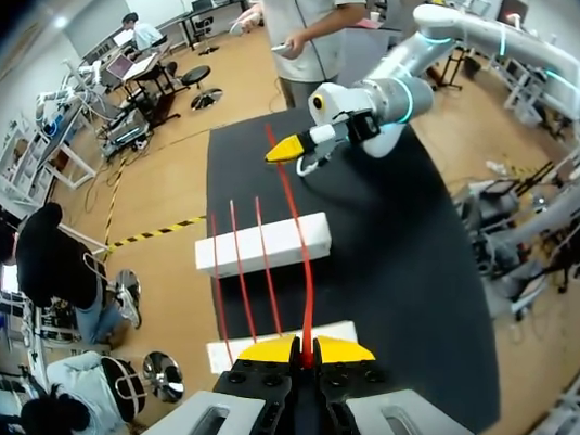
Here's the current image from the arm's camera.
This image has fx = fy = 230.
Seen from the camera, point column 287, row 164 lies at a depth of 65 cm.
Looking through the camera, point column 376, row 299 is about 47 cm away.
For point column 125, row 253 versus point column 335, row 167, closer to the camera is point column 335, row 167.
